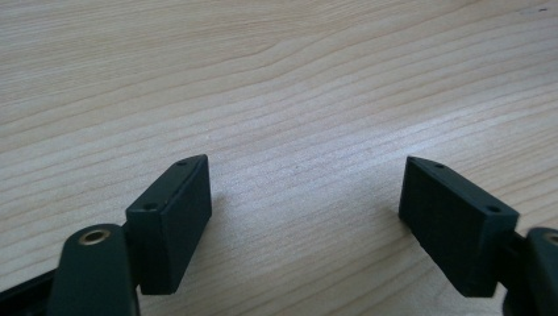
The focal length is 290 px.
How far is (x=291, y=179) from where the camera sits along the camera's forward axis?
0.366 ft

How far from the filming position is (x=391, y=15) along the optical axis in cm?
15.8

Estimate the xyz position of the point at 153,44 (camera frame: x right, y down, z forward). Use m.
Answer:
(-0.064, -0.058, 0.144)

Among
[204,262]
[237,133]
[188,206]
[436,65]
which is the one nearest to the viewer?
[188,206]

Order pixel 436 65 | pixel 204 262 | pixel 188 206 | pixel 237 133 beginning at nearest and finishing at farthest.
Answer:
pixel 188 206
pixel 204 262
pixel 237 133
pixel 436 65

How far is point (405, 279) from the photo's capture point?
95mm

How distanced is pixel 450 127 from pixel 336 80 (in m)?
0.054

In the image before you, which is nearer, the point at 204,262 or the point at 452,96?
the point at 204,262

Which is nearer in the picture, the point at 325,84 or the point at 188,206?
the point at 188,206

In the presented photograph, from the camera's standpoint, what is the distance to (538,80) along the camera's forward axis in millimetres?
137

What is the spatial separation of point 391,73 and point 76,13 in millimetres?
168

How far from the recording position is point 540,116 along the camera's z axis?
12.7 centimetres

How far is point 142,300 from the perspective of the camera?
0.087 metres

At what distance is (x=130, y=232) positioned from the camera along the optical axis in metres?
0.062

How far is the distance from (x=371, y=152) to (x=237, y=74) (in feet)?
0.233

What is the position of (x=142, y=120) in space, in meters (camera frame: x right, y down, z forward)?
(-0.059, -0.016, 0.122)

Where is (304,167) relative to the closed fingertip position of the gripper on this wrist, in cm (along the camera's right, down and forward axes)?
(0.1, -0.4, 0.0)

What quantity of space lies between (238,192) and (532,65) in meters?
0.157

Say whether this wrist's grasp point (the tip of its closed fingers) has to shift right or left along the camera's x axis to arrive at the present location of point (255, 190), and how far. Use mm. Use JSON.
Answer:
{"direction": "left", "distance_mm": 18}

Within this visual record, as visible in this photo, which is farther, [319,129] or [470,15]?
[470,15]

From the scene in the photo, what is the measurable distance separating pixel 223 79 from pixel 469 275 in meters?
0.117

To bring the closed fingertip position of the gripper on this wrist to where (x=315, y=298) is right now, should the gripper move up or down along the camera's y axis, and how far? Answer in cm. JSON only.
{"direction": "down", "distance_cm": 3.8}

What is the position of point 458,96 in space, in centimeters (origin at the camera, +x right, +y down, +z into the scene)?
(8.3, -2.9, 13.2)

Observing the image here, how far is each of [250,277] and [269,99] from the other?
74mm

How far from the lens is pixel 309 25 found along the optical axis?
0.500 ft

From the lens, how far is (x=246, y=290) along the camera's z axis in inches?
3.68

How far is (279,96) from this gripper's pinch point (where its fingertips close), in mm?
40
